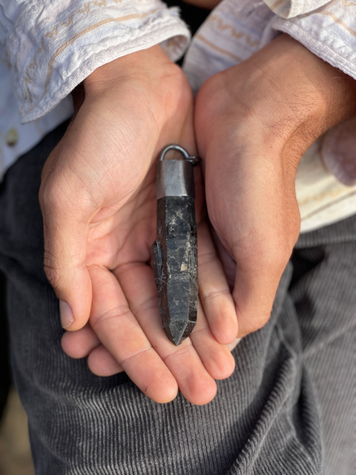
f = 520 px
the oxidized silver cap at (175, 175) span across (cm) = 2.0
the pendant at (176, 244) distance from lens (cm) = 26.0
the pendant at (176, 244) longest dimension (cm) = 10.1
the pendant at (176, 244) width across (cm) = 2.3
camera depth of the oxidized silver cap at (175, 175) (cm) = 27.5
